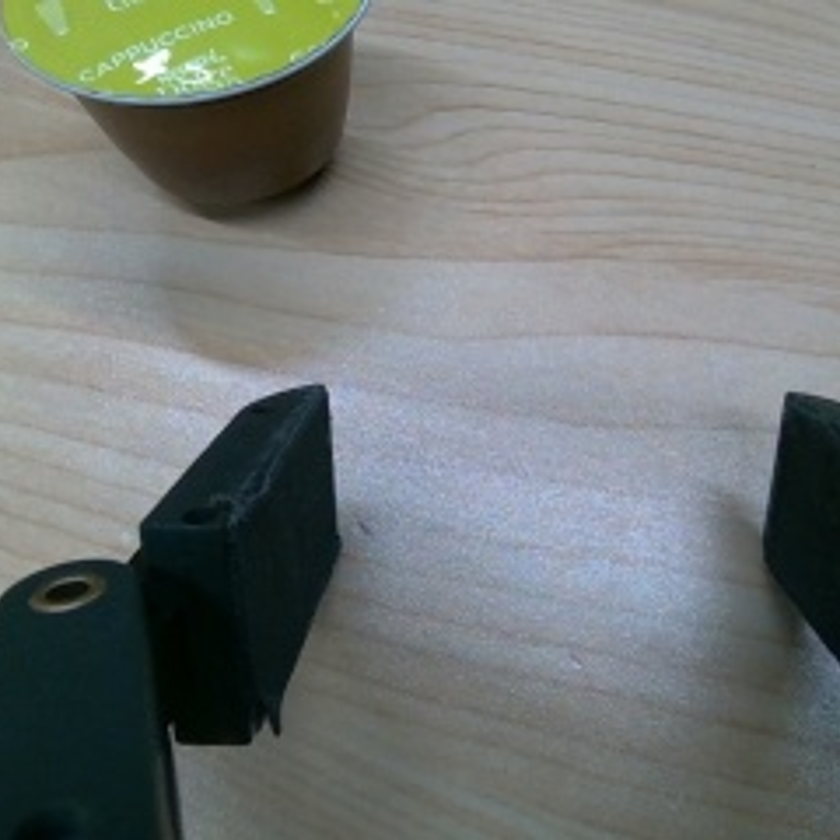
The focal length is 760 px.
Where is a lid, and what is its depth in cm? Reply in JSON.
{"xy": [124, 50], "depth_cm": 10.2}
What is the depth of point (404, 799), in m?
0.091
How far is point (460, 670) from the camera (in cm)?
9.9
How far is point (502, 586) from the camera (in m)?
0.104
